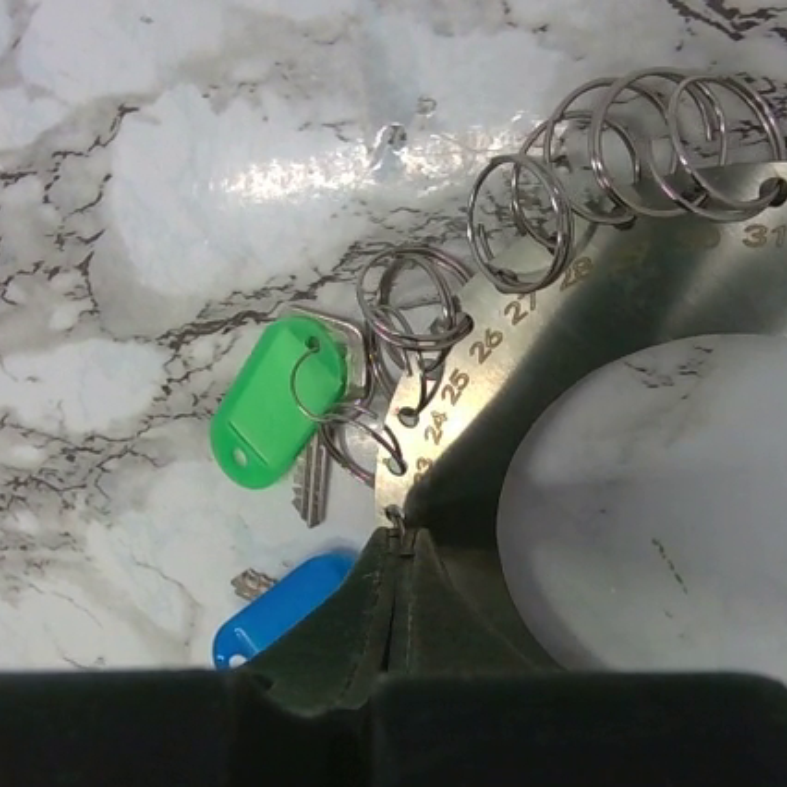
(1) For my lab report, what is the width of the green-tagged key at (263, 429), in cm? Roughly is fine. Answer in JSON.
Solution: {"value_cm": 2}
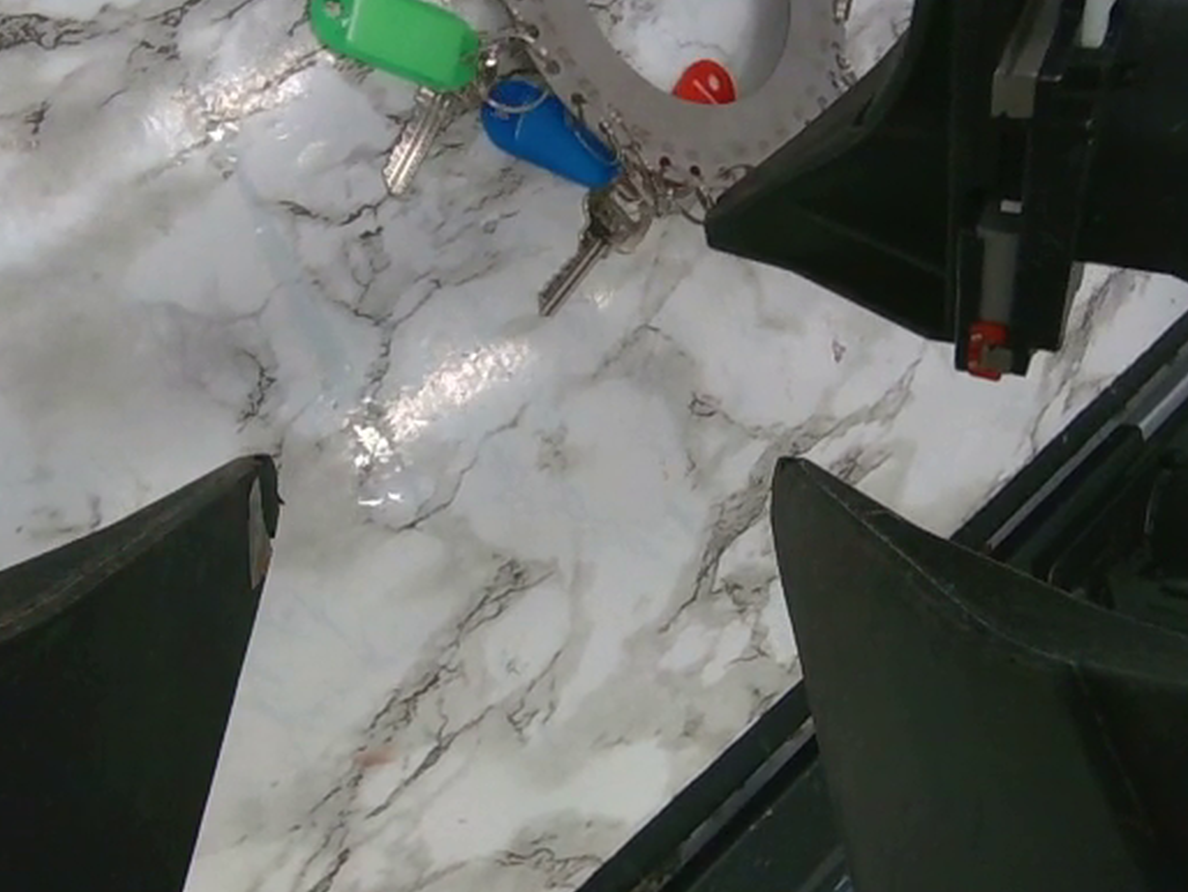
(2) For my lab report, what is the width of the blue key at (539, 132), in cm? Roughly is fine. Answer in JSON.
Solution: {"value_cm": 2}
